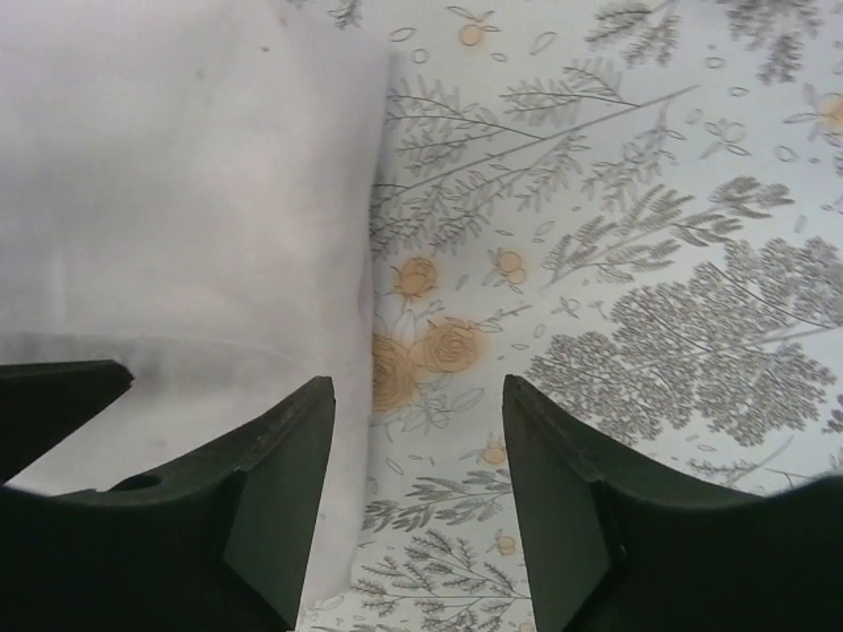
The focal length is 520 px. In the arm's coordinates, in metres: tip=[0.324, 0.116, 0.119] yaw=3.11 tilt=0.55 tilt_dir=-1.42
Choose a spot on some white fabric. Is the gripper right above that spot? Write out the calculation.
White fabric: at (189, 141)
Where the gripper would land: (443, 290)
Offset right in the picture: about -0.086 m
Offset up in the picture: about 0.067 m
Picture right, in the arm's axes = (cos(yaw), sin(yaw)) = (cos(3.11), sin(3.11)) = (-1.000, 0.032)
Picture up, in the arm's axes = (-sin(yaw), cos(yaw)) = (-0.032, -1.000)
Move = offset right * picture right + offset up * picture up = -0.086 * (-1.000, 0.032) + 0.067 * (-0.032, -1.000) = (0.084, -0.070) m
Goal = tip + move = (0.324, 0.116) + (0.084, -0.070) = (0.408, 0.046) m
Distance to move = sqrt(0.084^2 + (-0.070)^2) = 0.109 m
Lined up (within 0.02 m)? 0.109 >= 0.02, so no
